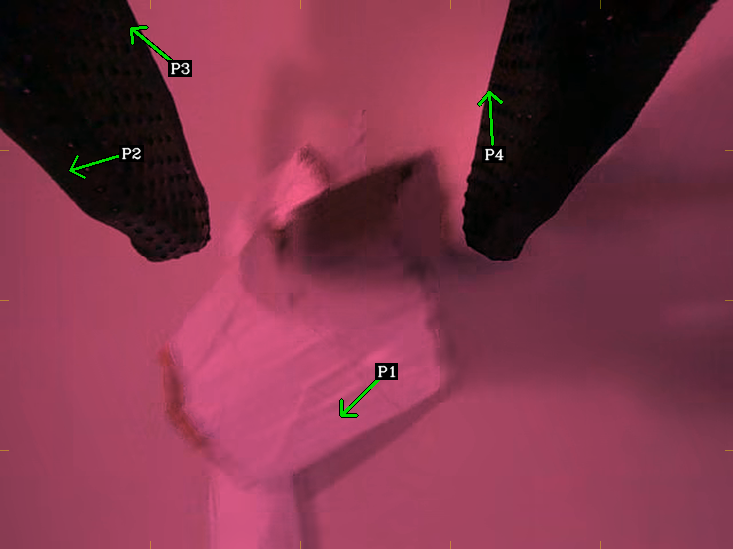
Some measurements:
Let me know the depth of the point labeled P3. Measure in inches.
2.8 inches
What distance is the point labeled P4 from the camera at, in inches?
3.0 inches
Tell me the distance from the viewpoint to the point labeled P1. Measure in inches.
4.6 inches
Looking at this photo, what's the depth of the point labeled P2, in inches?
2.6 inches
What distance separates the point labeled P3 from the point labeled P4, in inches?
2.3 inches
